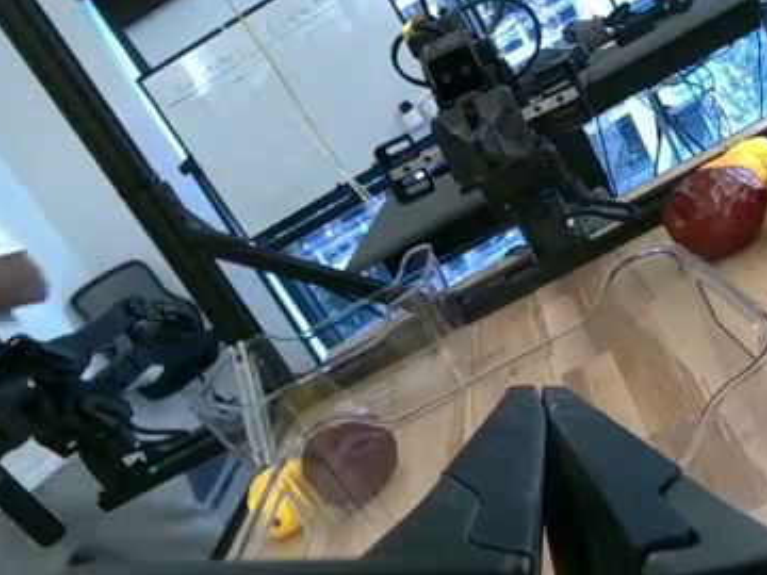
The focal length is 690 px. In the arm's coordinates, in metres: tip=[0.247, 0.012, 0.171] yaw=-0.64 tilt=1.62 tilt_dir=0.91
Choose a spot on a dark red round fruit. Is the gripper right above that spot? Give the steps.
Dark red round fruit: pixel (350, 456)
Going straight down, the gripper lands: below the image
Error right in the image ≈ -0.203 m
Error up in the image ≈ 0.363 m
Image right, in the arm's axes = (cos(yaw), sin(yaw)) = (cos(-0.64), sin(-0.64)) = (0.802, -0.597)
Image up, in the arm's axes = (-sin(yaw), cos(yaw)) = (0.597, 0.802)
Move = error right * image right + error up * image up = -0.203 * (0.802, -0.597) + 0.363 * (0.597, 0.802) = (0.054, 0.412) m
Goal = tip + move = (0.247, 0.012) + (0.054, 0.412) = (0.301, 0.424) m
Length of the move = sqrt(0.054^2 + 0.412^2) = 0.416 m
Lined up (within 0.02 m)? 0.416 >= 0.02, so no
